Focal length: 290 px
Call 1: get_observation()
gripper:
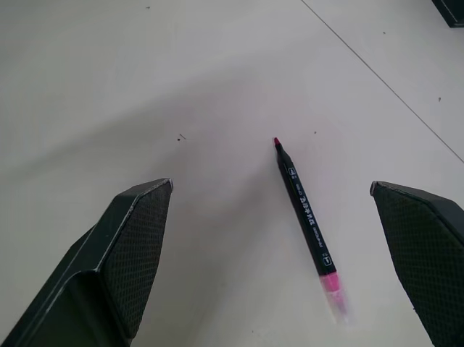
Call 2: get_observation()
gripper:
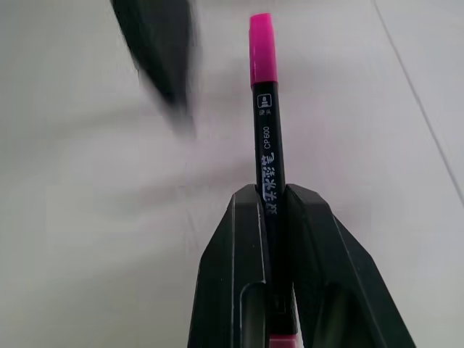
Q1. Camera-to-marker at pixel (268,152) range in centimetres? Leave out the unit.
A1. 9.4

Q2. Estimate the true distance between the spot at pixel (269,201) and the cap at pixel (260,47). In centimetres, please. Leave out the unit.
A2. 5.9

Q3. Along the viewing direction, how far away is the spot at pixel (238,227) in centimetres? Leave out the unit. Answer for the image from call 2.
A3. 6.7

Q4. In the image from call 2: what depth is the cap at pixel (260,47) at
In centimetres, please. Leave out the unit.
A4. 10.6

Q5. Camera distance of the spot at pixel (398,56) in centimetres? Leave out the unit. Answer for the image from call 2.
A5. 24.1

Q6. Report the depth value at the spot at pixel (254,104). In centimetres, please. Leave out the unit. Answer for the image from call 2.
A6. 10.2

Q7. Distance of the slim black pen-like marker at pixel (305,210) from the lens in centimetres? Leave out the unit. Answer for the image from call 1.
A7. 20.7

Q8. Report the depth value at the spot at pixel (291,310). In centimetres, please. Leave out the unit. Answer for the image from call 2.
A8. 7.8

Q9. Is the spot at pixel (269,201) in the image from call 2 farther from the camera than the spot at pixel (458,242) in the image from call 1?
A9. yes

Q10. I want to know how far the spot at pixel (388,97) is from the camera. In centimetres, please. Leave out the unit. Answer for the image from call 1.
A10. 29.9

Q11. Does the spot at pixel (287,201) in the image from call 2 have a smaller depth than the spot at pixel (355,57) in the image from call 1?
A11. yes

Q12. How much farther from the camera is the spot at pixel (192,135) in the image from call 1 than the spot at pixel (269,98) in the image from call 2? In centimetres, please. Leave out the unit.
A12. 11.6

